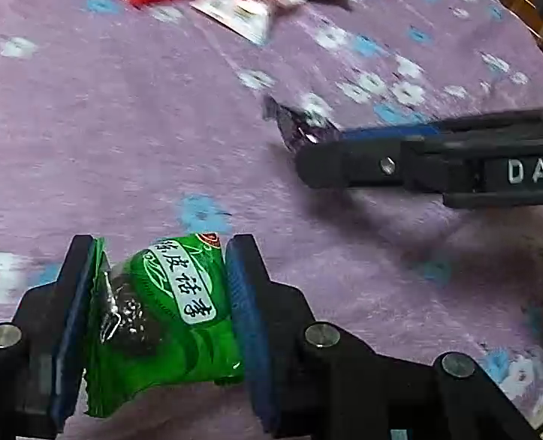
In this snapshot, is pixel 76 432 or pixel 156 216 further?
pixel 156 216

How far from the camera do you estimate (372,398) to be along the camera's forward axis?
70mm

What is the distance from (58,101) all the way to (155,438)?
169mm

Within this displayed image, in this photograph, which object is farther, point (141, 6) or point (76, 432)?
point (141, 6)

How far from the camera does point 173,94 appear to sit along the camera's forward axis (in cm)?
24.2

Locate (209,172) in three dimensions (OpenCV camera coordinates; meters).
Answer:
(-0.029, -0.023, 0.219)

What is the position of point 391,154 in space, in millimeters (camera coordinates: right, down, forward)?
(42, -21, 156)

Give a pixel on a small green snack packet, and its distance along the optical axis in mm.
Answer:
(161, 324), 103 mm

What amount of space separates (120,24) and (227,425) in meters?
0.239

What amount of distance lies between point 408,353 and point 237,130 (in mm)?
143

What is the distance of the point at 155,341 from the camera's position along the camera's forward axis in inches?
3.96

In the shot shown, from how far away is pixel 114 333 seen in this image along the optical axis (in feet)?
0.325

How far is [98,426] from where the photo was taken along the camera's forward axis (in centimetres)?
14.0

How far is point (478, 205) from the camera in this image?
12.5 cm

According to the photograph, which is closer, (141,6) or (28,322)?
(28,322)

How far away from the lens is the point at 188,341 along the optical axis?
103 millimetres

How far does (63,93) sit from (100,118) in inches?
1.04

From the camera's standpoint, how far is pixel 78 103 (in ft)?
0.710
